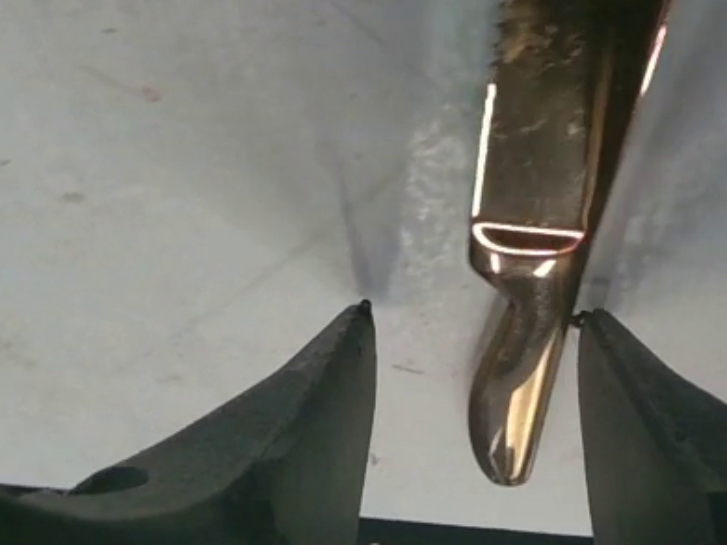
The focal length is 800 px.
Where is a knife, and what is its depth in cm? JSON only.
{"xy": [536, 155], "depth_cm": 11.4}
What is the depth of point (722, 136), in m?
0.111
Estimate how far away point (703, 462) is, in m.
0.079
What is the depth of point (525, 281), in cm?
13.7
